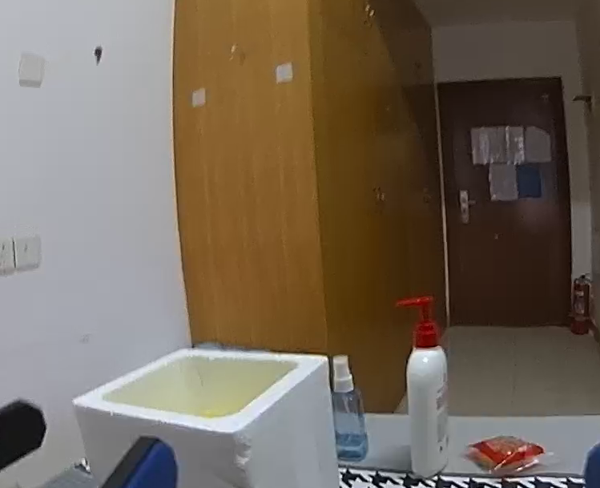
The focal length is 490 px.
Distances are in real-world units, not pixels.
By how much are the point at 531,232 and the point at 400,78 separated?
1763mm

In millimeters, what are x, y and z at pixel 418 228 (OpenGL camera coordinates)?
(747, 102, -3053)

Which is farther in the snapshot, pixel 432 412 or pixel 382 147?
pixel 382 147

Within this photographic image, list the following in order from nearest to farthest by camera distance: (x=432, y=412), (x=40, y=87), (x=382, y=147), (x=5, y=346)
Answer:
(x=432, y=412)
(x=5, y=346)
(x=40, y=87)
(x=382, y=147)

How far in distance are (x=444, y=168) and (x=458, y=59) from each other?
956mm

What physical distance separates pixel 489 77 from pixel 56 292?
3.574 m

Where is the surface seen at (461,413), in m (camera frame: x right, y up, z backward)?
(0.794, -0.846, -2.253)

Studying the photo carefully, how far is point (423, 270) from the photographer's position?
3.129 metres

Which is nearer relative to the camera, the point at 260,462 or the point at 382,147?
the point at 260,462

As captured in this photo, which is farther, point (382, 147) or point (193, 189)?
point (382, 147)

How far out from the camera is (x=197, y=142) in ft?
5.963

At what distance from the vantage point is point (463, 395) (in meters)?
2.480

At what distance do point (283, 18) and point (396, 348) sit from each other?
1.700 metres

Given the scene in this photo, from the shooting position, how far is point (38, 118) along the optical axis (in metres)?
1.288

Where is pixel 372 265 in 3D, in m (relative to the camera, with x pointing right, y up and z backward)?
(0.321, -0.095, -2.152)

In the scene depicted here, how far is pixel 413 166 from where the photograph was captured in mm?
2992

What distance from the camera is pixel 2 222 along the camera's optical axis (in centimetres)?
117.8

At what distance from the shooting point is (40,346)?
1263mm

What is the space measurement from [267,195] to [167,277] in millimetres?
492

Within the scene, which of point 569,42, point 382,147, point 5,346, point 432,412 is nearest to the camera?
point 432,412

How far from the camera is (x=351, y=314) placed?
1886mm

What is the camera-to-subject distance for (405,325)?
2666mm

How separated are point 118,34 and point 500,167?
122.13 inches
